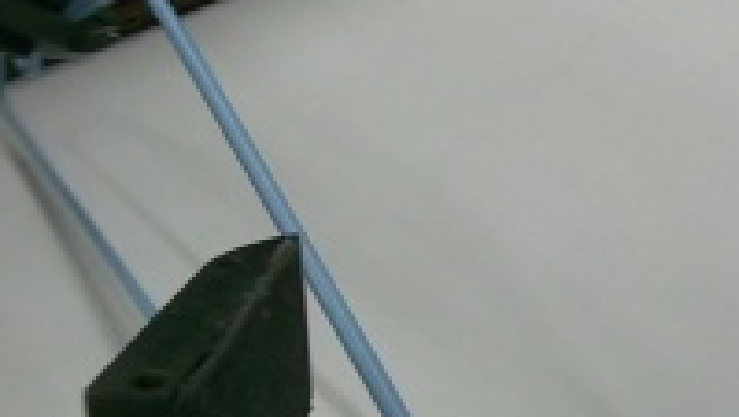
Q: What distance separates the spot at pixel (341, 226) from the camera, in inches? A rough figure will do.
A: 13 inches
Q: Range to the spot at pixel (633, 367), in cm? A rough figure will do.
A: 27 centimeters
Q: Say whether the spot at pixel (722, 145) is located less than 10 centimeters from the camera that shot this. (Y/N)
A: N
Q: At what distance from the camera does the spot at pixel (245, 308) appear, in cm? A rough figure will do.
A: 8 centimeters
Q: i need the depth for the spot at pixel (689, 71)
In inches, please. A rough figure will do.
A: 15 inches
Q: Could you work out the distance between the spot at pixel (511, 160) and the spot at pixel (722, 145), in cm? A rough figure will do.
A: 10 centimeters
